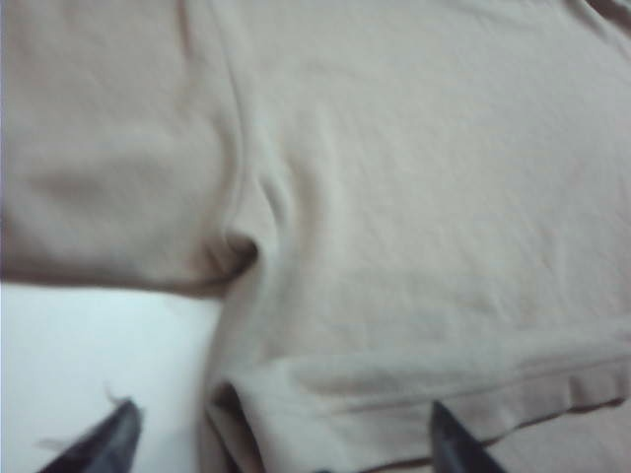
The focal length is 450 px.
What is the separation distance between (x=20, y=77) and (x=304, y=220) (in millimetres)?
125

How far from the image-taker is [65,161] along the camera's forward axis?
0.557 ft

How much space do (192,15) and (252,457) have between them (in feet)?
0.670

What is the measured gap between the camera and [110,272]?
6.30 inches

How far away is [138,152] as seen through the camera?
7.21 inches

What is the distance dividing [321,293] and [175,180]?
0.076 meters

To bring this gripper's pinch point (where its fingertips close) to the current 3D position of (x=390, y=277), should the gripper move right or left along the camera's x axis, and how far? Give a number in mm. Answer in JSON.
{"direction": "right", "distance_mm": 40}

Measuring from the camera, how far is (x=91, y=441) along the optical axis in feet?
0.265

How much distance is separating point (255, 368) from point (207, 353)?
0.018 metres

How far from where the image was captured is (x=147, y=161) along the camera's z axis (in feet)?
0.601

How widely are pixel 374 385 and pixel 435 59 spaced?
0.715ft

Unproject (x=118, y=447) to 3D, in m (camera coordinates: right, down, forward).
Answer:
(-0.039, 0.040, 0.085)

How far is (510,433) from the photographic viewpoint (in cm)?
19.0

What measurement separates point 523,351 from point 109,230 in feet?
0.609

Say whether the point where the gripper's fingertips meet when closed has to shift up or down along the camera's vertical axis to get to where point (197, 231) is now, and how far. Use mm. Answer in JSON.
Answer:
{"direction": "up", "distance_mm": 41}

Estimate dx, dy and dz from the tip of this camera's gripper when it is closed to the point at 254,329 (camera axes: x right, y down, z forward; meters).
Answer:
(-0.017, -0.003, 0.075)

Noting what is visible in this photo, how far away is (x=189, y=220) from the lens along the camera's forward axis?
0.179 meters

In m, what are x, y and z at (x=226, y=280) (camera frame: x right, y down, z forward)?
(-0.038, 0.017, 0.176)

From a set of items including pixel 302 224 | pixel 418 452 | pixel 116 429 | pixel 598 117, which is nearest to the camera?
pixel 116 429

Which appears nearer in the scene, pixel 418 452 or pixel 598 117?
pixel 418 452

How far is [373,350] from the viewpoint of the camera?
7.30 inches

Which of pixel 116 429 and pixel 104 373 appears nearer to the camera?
pixel 116 429

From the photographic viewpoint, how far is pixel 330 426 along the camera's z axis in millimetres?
166

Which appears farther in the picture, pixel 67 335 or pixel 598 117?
pixel 598 117

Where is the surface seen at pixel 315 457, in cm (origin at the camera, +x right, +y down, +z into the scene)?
(-0.3, 7.7, 15.7)

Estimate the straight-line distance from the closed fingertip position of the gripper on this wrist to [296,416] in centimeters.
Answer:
7.1

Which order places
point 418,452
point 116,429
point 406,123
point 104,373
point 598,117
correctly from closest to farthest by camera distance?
point 116,429
point 104,373
point 418,452
point 406,123
point 598,117
